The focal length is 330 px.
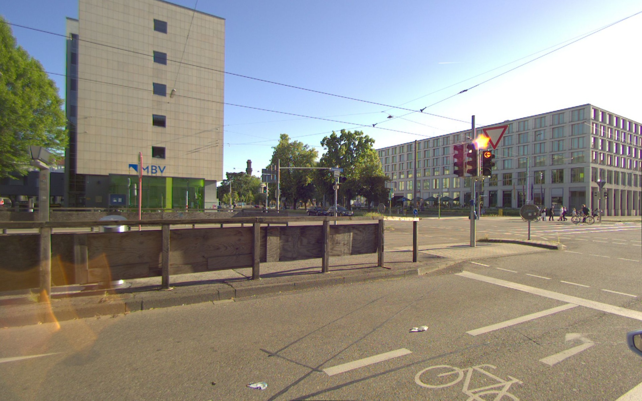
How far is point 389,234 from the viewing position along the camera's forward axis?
15238 millimetres

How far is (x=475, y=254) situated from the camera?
9333 millimetres

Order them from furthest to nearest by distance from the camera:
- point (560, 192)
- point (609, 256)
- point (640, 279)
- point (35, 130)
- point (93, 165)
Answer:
point (560, 192)
point (93, 165)
point (35, 130)
point (609, 256)
point (640, 279)

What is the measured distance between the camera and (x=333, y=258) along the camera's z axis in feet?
26.6

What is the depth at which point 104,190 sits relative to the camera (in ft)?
110

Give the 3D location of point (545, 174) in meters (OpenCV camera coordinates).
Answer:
(51.58, -6.42, 76.40)

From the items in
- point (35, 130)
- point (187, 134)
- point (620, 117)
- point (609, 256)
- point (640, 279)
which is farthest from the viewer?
point (620, 117)

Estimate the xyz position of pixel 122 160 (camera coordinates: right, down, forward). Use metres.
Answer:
(-20.80, -4.22, 34.05)

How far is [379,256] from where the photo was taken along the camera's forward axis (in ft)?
27.6

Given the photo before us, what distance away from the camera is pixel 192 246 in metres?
5.28

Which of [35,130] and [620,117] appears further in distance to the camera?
[620,117]

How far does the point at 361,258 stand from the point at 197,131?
3460cm

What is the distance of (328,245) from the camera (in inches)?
260

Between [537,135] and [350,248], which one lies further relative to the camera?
[537,135]

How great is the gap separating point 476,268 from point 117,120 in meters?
37.3

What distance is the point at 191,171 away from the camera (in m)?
37.4

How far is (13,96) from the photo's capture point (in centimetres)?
2222

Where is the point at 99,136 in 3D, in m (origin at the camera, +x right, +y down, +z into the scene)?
(-22.48, -6.37, 33.05)

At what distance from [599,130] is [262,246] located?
93.8 meters

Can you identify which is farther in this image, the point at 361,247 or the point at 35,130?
the point at 35,130

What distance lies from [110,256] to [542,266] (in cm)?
903

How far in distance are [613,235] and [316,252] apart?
1665 centimetres

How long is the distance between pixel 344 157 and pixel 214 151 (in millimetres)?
32628
